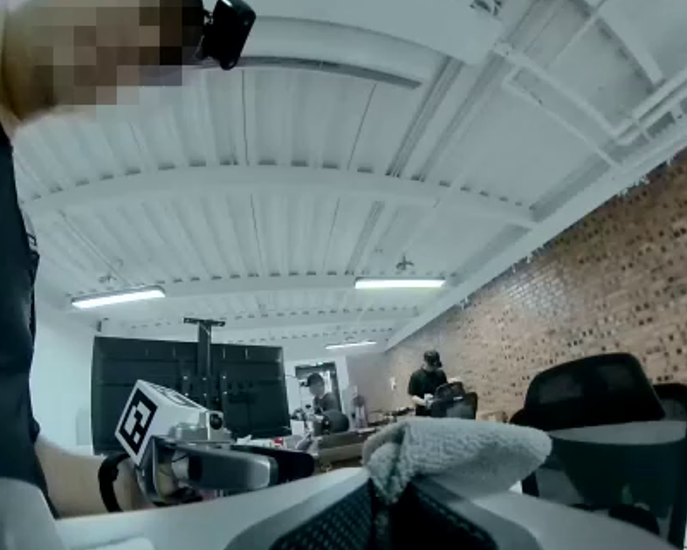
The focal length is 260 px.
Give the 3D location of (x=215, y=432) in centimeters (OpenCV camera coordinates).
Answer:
(-13.8, 15.1, 22.7)

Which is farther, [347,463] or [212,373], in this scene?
[212,373]

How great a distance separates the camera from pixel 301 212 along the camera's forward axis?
2.441m

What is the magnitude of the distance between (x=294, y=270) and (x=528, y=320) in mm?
2843

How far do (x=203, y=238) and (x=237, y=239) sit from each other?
336 mm

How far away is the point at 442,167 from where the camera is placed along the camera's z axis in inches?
80.97

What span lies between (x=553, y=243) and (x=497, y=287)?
0.933 metres

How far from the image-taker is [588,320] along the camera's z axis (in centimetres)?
172.7

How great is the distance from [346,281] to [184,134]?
94.18 inches

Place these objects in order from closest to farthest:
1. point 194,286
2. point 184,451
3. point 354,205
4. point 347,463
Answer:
point 184,451, point 347,463, point 354,205, point 194,286

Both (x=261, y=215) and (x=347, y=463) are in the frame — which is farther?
(x=261, y=215)

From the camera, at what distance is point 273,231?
262.2cm

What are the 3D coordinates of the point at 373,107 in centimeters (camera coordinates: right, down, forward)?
(15.5, -108.4, 160.6)

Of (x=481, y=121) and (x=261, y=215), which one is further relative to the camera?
(x=261, y=215)

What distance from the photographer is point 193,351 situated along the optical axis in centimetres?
139.3

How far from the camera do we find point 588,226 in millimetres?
1838

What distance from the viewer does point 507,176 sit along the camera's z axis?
2088mm

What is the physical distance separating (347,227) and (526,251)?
6.542 ft

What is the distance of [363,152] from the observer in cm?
192.9

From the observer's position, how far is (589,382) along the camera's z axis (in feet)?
1.323

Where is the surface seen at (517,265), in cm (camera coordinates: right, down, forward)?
(201.8, -19.7, 266.6)

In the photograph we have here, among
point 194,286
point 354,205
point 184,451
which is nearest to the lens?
point 184,451

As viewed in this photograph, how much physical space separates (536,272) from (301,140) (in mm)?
2595
